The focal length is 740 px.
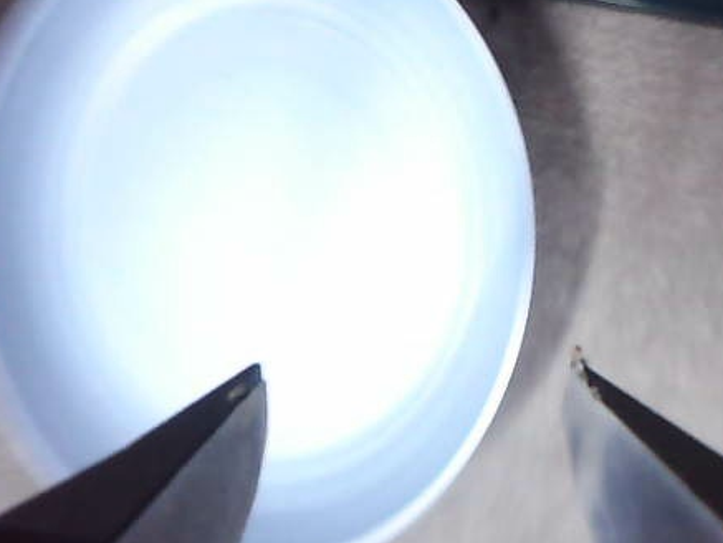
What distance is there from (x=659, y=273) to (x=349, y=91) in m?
0.11

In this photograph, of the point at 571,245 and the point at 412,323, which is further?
the point at 412,323

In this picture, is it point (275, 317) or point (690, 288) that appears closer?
point (690, 288)

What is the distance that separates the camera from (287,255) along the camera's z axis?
24.2 centimetres

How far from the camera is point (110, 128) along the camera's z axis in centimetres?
27.1

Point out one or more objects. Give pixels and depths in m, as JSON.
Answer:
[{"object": "blue plate", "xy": [237, 207], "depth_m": 0.249}]

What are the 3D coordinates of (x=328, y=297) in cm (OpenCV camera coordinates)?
(-1.0, 0.8, 23.6)

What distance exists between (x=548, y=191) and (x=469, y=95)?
35mm

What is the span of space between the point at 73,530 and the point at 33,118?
8.65 inches

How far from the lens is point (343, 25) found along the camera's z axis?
0.752 ft

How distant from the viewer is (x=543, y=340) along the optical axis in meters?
0.21

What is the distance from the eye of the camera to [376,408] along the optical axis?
0.760 ft

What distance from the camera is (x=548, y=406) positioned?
0.684 ft

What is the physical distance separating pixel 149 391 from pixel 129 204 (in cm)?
6.6

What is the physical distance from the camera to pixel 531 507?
0.21m

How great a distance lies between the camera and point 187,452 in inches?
3.90

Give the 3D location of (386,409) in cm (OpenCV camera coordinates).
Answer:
(0.8, 4.2, 23.0)
